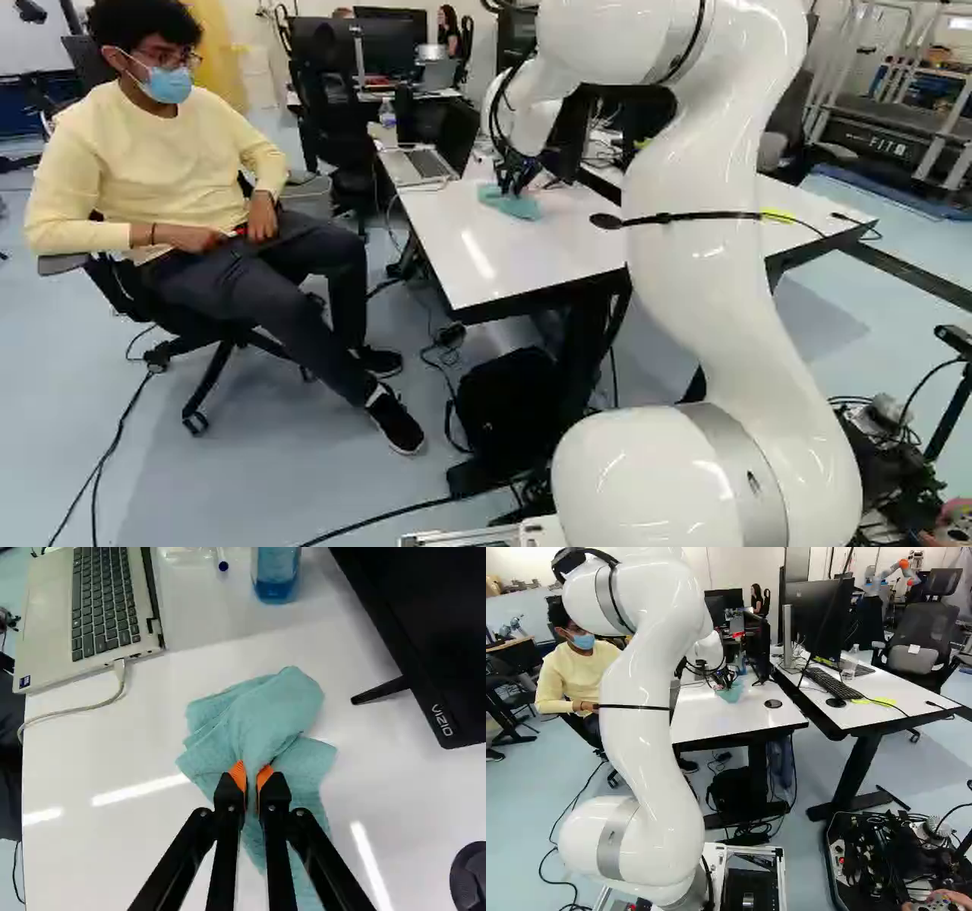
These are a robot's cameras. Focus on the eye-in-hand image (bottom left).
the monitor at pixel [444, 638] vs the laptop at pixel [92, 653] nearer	monitor
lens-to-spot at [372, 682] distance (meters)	0.25
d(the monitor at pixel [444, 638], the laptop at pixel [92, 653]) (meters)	0.41
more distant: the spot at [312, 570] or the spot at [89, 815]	spot at [312, 570]
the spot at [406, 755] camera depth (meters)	0.22
